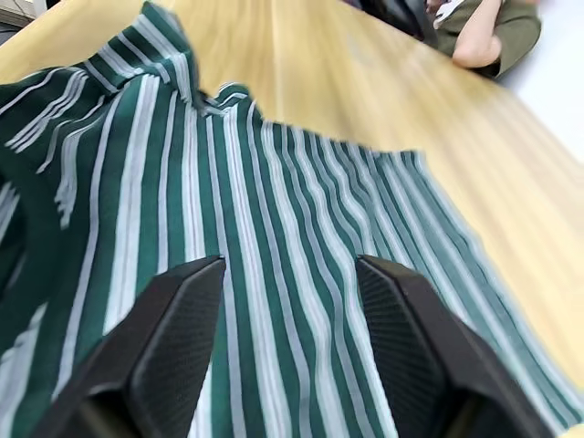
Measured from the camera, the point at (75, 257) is 15 centimetres away.
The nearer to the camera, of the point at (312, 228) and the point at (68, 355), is the point at (68, 355).
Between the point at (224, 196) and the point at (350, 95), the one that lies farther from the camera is the point at (350, 95).
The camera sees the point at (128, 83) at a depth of 21 centimetres.
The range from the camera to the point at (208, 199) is 20 centimetres.
